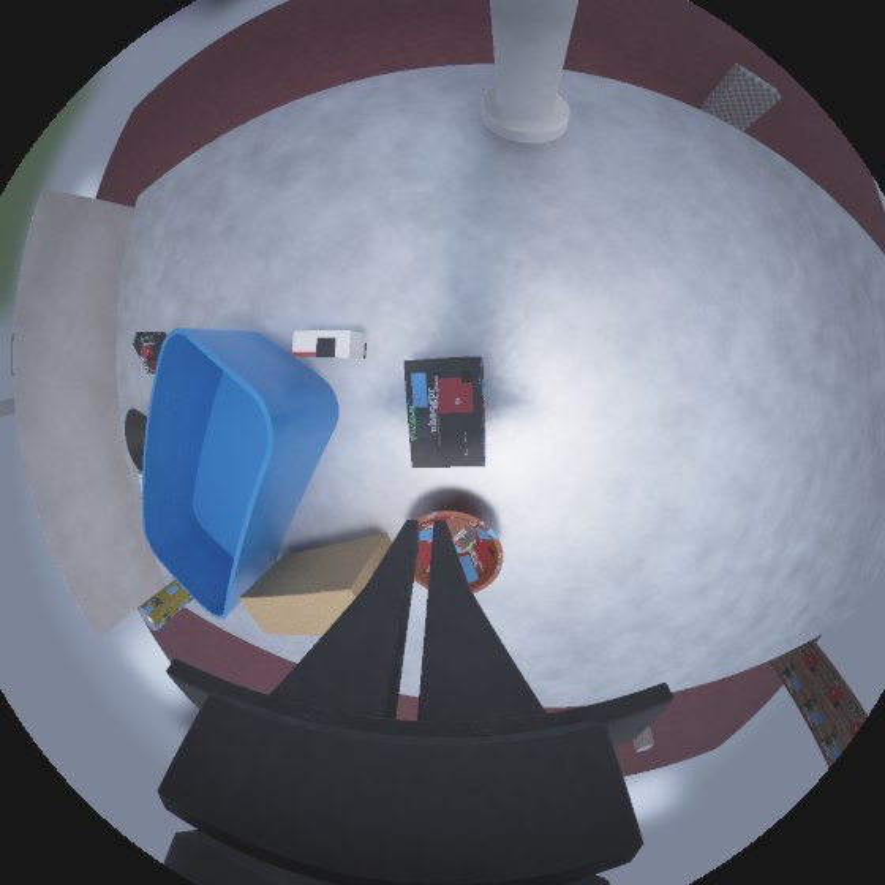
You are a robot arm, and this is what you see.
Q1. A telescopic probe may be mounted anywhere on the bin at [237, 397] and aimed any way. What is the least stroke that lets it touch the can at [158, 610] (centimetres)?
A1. 17.5

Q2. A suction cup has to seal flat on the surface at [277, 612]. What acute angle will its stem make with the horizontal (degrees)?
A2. 90

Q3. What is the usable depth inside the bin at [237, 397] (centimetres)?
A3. 9.8

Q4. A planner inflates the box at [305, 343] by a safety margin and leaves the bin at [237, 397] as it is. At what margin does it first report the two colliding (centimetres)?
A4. 1.3

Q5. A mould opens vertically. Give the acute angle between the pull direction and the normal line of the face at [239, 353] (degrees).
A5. 90

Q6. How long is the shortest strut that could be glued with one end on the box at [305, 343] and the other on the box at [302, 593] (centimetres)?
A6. 17.8

